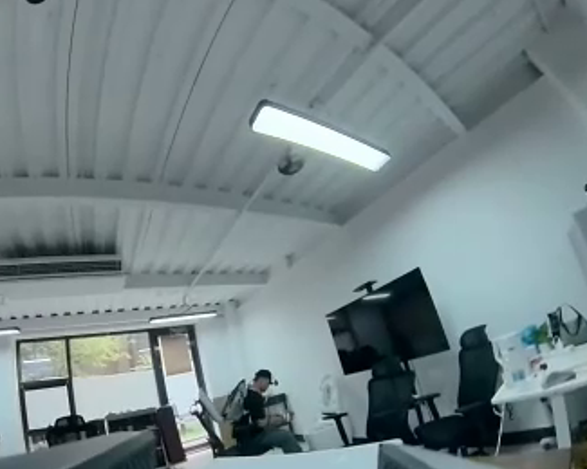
What depth does the camera see the surface at (221, 148) at? Tell me briefly. -> Maybe 7.9 feet.
Tell me how far into the scene the surface at (315, 62) sits, measured from the camera. Tell me briefly. -> Maybe 6.5 feet.
Next, the distance between the surface at (154, 119) and the surface at (316, 215). Tell me briefly. -> About 7.0 feet apart.
